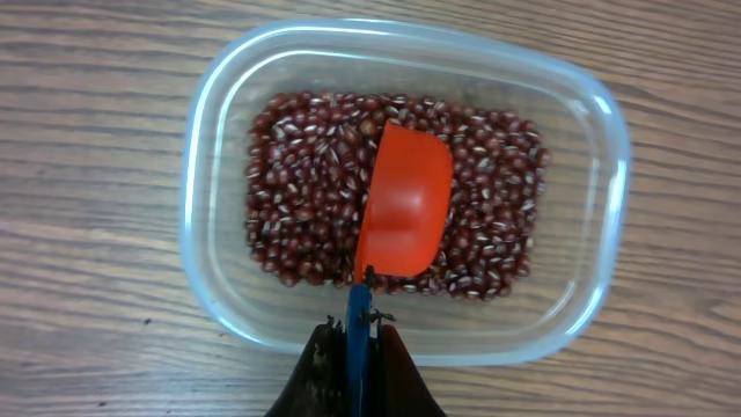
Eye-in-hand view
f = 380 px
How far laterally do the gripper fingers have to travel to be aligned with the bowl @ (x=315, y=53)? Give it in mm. left: 27 millimeters
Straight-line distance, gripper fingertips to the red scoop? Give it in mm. roughly 56 millimeters
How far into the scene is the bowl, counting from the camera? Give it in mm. roughly 187 millimeters
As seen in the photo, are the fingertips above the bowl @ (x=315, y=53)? no
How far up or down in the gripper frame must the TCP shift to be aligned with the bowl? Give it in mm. up: 63 millimeters
